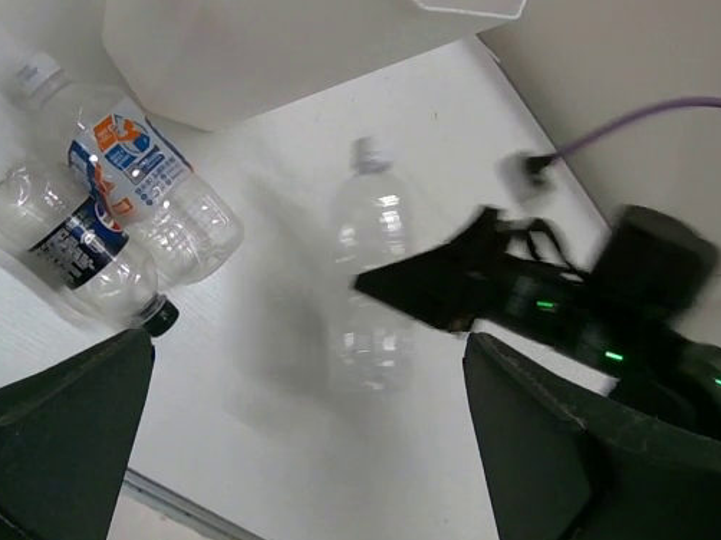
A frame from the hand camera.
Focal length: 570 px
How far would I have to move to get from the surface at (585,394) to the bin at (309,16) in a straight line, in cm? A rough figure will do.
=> They're about 26 cm apart.
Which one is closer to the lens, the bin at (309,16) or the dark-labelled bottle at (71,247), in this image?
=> I'd say the bin.
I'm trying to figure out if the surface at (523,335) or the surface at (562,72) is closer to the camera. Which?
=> Looks like the surface at (523,335).
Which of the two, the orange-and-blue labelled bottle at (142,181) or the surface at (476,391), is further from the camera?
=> The farther one is the orange-and-blue labelled bottle at (142,181).
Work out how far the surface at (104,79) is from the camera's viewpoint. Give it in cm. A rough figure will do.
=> I'd say 45 cm.
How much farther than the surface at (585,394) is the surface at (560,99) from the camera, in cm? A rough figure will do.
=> 78 cm farther.
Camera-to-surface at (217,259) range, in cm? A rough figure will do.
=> Close to 45 cm.
